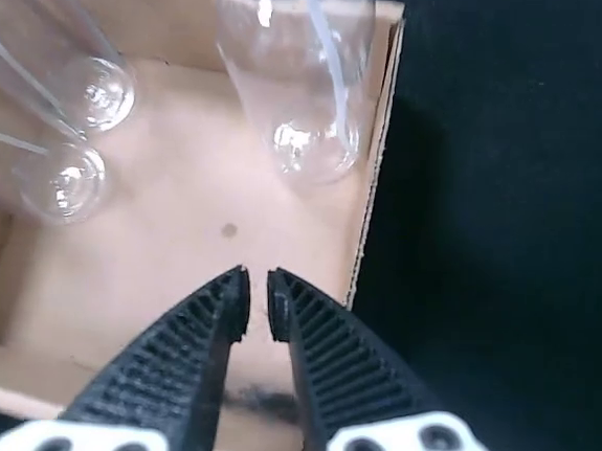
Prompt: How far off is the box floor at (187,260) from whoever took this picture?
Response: 19.4 cm

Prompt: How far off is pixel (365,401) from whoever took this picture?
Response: 8.9 cm

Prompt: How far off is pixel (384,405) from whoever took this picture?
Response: 8.8 cm

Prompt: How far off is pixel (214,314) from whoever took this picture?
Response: 10.9 cm

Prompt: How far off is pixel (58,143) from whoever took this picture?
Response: 21.0 cm

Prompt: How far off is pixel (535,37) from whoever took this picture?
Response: 20.0 cm

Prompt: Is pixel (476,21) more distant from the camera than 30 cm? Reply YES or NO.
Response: NO

